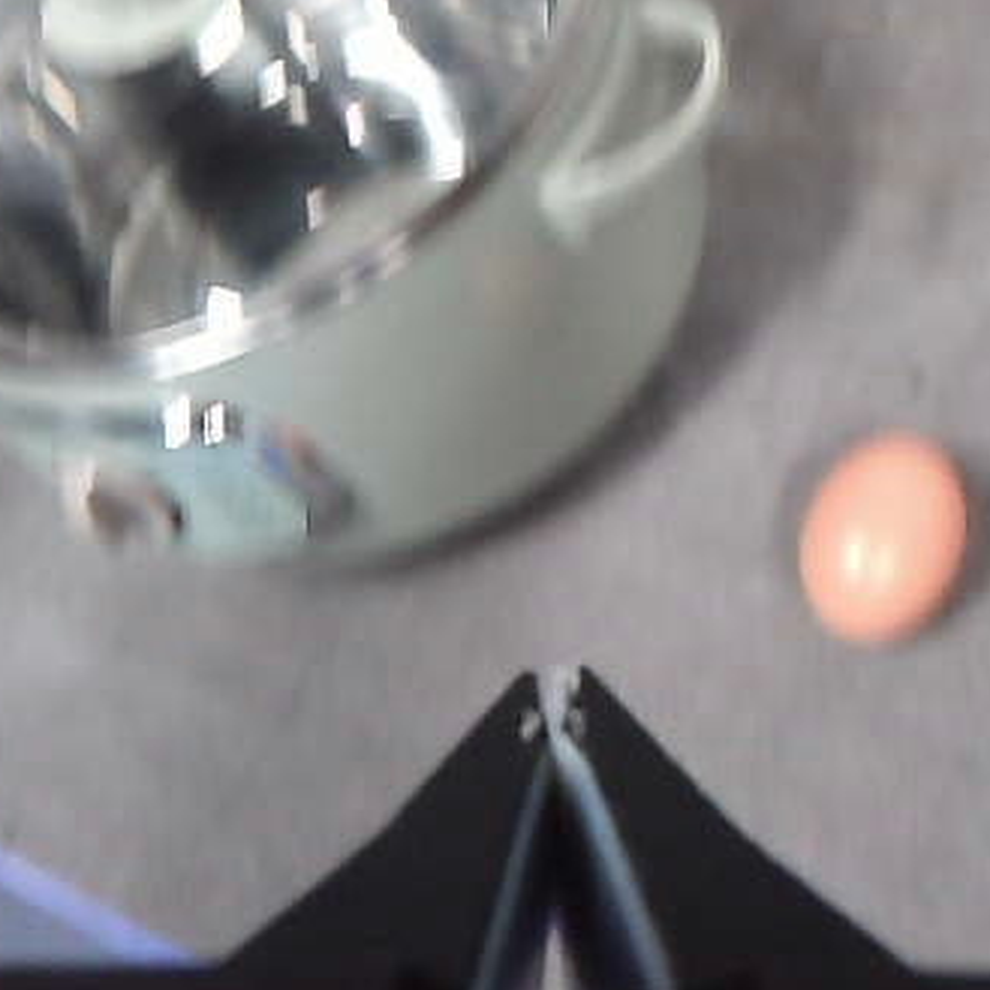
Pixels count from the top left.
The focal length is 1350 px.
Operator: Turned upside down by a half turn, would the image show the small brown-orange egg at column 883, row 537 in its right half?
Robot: No.
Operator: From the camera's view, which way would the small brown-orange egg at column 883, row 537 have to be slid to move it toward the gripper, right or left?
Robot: Left.
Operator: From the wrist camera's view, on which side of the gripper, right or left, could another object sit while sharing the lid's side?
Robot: Left.
